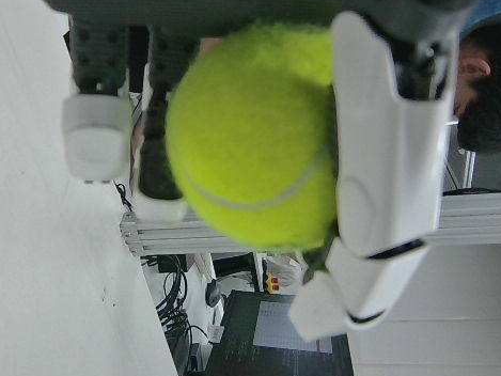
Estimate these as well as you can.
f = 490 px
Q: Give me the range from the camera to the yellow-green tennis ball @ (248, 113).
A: About 4.1 inches from the camera.
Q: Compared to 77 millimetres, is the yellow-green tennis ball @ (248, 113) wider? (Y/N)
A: N
